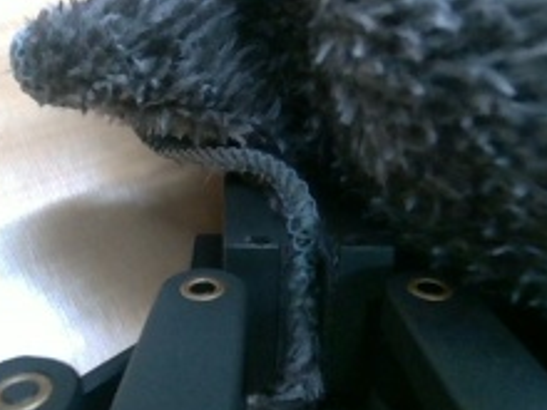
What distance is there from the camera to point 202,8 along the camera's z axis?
9.0cm

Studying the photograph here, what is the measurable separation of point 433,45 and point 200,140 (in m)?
0.044

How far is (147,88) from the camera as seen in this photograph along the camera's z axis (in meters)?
0.092

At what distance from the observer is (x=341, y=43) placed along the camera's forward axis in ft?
0.257

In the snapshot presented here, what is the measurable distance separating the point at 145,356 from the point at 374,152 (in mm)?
44

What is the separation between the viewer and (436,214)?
7.8 centimetres

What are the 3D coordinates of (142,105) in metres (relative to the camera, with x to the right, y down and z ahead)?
(-0.023, -0.017, 0.093)

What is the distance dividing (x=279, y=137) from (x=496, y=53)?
1.58 inches

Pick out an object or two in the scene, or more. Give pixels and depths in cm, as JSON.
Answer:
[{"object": "grey garment", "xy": [518, 93], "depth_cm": 6.6}]

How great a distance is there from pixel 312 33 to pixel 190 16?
0.071 feet

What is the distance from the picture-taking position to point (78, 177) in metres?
0.125

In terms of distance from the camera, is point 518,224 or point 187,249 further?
point 187,249

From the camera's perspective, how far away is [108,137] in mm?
132

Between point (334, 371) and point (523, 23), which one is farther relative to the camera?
point (334, 371)

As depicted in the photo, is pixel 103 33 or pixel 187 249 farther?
pixel 187 249

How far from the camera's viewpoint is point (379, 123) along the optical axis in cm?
7.8

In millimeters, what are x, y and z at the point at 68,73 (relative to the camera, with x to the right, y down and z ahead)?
(-37, -24, 95)

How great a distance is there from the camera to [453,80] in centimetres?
6.9
